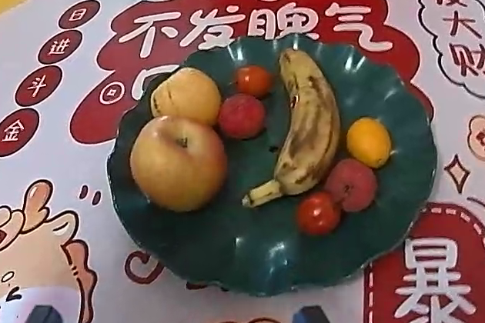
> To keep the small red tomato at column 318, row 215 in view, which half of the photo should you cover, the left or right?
Left
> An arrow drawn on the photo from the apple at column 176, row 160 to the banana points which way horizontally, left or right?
Right
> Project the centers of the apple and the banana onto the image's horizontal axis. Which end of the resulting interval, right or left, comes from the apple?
Left
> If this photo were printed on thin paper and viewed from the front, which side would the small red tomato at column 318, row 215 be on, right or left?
Right
